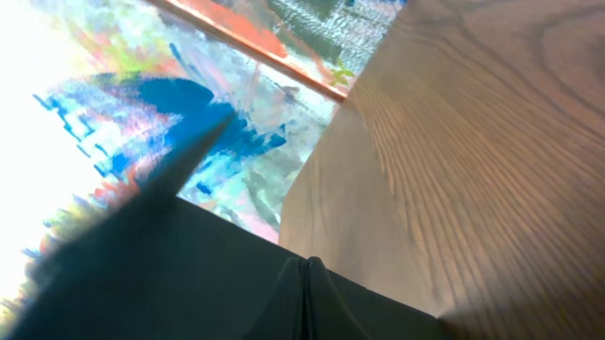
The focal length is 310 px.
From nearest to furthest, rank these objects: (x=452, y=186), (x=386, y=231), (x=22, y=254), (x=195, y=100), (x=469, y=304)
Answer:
(x=469, y=304) → (x=452, y=186) → (x=386, y=231) → (x=195, y=100) → (x=22, y=254)

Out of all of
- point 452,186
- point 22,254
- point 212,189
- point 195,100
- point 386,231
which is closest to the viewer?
point 452,186

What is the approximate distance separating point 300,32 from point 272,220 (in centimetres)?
69.4

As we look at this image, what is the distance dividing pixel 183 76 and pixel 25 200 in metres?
0.89

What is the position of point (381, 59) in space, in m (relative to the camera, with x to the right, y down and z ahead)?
(0.200, -0.267, 0.751)

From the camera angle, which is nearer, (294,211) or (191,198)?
(294,211)

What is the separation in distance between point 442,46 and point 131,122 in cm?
94.1

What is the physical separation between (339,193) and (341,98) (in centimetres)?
39.7

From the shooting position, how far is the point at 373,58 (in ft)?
2.67

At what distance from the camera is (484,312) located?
0.25 meters

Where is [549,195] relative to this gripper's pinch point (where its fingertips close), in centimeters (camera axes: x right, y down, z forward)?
(19.6, -1.3, 14.3)

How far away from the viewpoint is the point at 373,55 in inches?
32.41

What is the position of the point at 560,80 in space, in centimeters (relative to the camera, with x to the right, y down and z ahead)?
(23.3, -7.9, 27.2)

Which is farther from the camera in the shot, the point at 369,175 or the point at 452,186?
the point at 369,175

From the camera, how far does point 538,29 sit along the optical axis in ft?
1.05

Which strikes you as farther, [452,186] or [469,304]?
[452,186]

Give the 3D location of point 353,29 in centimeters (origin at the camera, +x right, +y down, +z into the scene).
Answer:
(14.4, -37.4, 82.3)

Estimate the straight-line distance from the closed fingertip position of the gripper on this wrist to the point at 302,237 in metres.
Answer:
0.66

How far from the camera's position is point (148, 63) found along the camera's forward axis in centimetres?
90.3

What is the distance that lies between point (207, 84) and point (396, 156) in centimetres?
66.4

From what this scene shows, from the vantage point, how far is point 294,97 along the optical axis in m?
0.94

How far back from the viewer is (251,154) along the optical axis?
3.458 ft

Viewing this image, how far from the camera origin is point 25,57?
35.80 inches

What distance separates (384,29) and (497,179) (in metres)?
0.65

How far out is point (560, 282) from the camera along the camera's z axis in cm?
20.7

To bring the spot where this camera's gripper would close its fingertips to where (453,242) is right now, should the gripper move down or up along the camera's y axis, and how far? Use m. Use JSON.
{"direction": "down", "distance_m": 0.039}

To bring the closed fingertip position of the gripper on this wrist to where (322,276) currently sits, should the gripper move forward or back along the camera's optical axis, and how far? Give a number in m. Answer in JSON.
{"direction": "back", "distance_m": 0.018}
